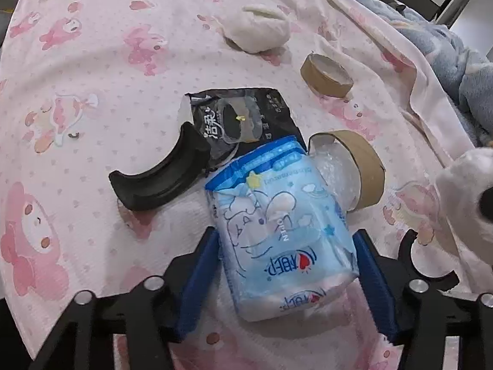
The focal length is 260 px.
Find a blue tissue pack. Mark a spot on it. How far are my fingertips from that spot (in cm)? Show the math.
Where the fingertips would meet: pixel (284, 234), depth ~ 13.1 cm
Blue tissue pack: pixel (288, 252), depth ~ 10.0 cm
Ahead = object depth - fingertip depth = 10.0 - 13.1 = -3.1 cm
Right of the fingertips ~ 0.2 cm
Down from the fingertips ~ -0.1 cm
Total distance = sqrt(ahead**2 + right**2 + down**2) = sqrt((-3.1)**2 + 0.2**2 + (-0.1)**2) = 3.1 cm
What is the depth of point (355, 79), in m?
0.270
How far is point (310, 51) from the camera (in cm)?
29.4
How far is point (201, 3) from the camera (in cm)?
27.8
